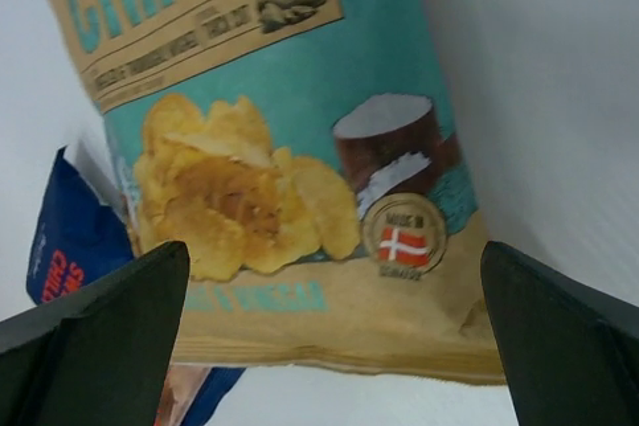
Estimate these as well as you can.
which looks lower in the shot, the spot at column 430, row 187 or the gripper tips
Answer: the gripper tips
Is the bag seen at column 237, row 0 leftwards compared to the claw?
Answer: yes
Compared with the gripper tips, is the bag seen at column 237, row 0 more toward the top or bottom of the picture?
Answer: top
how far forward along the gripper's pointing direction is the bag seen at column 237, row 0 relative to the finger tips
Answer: approx. 0.079 m
